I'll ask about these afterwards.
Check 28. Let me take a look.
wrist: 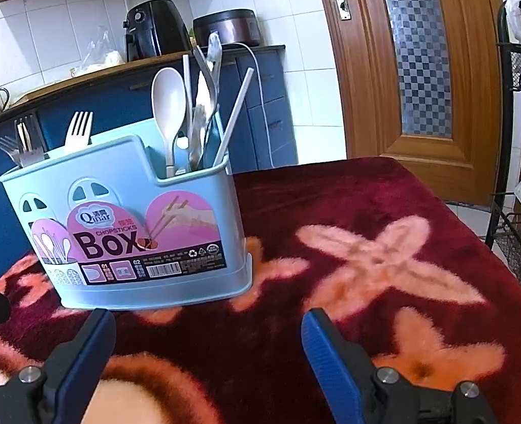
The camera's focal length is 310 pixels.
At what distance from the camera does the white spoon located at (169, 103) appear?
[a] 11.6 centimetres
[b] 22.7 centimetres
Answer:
b
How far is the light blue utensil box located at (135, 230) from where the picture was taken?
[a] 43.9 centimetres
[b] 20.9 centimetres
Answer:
b
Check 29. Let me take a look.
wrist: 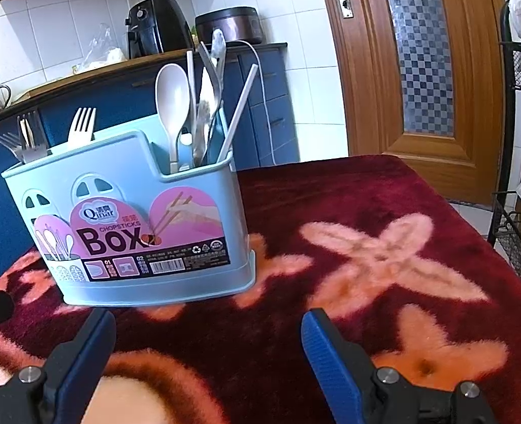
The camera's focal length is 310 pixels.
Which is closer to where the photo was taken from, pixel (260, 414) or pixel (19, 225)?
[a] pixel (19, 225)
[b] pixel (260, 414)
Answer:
b
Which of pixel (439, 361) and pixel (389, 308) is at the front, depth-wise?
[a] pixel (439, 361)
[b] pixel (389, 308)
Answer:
a
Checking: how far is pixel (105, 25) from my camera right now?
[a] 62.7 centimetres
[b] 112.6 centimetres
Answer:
b
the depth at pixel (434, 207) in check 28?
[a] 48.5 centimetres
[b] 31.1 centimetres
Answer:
b
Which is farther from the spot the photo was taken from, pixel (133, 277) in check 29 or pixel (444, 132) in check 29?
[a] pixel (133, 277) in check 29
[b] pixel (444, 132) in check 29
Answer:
b
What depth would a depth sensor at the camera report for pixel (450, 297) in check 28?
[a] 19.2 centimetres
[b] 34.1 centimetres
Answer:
a
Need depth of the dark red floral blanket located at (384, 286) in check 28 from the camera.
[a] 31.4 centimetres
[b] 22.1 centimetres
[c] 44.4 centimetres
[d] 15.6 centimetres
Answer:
b
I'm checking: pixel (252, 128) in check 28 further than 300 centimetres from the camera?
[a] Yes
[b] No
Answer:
b
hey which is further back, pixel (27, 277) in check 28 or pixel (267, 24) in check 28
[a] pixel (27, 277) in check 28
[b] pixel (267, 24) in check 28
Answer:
b
